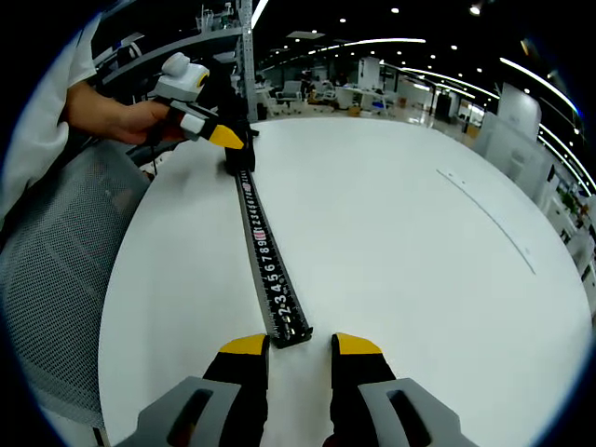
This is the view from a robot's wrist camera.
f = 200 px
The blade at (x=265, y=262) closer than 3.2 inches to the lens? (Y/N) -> N.
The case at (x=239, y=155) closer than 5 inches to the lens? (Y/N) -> N.
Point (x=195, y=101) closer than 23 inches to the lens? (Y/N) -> Y.
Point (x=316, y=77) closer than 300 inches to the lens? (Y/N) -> Y.
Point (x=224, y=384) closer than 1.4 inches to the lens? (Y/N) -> N.
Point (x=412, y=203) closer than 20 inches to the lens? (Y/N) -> Y.
